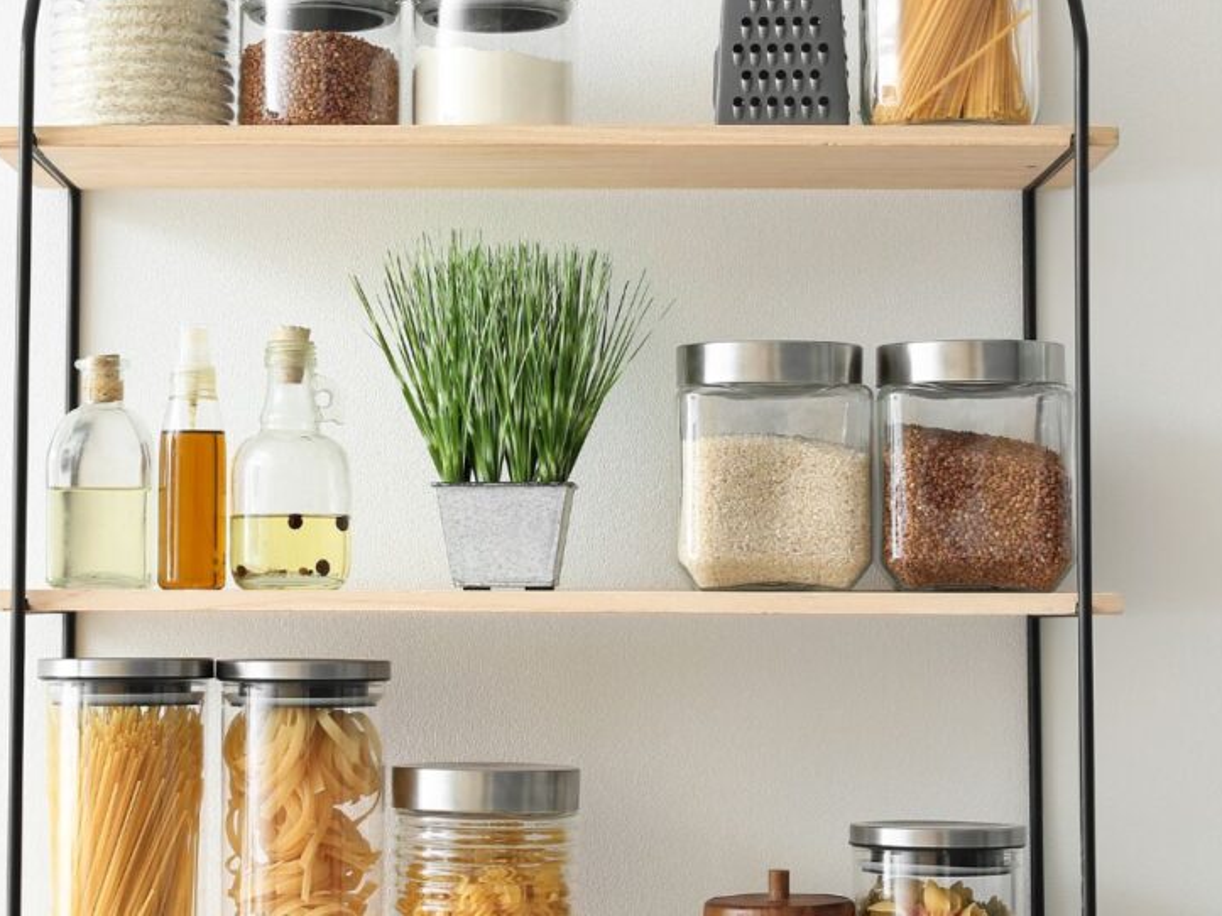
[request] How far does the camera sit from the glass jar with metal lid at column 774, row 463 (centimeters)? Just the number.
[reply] 193.8
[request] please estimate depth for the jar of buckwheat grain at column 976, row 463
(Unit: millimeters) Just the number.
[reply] 1936
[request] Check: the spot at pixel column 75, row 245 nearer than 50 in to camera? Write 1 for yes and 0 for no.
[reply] 0
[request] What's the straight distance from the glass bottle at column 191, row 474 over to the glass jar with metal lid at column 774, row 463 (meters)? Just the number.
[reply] 0.378
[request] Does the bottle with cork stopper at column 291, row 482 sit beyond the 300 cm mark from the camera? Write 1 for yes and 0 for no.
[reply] 0
